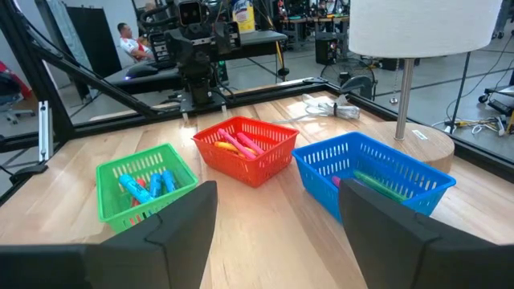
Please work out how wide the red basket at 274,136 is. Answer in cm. About 17.1cm, judging by the image.
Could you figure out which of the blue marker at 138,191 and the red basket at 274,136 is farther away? The red basket is more distant.
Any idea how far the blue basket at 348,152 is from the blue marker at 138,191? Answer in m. Looks like 0.307m.
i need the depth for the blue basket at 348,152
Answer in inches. It's 15.2in away.
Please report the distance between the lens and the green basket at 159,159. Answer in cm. 42.9cm from the camera.
